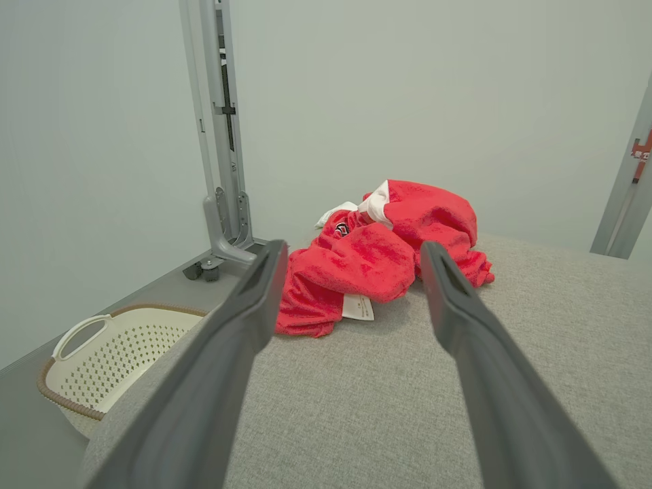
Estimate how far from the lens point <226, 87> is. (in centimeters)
About 95.7 centimeters.

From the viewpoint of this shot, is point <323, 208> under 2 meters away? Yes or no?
Yes

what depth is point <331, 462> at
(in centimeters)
Its depth is about 22.5 centimeters.

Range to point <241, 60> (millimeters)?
The camera is 903 millimeters from point <241, 60>.

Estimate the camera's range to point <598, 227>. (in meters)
The camera is 0.687 meters from point <598, 227>.

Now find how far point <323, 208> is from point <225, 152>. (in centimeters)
Around 35.3 centimeters.

